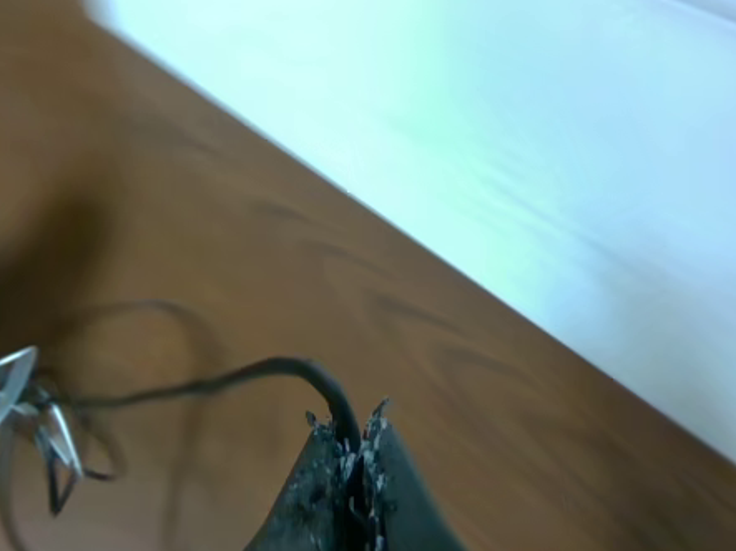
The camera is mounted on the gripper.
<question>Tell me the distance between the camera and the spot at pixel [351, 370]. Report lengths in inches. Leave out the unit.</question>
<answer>22.0</answer>
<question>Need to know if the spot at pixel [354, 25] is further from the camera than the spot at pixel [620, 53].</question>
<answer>Yes</answer>
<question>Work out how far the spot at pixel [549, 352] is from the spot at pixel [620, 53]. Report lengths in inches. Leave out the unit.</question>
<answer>12.3</answer>
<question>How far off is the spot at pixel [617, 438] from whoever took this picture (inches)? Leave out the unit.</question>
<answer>21.5</answer>
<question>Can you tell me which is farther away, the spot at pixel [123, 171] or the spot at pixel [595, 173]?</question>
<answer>spot at pixel [123, 171]</answer>
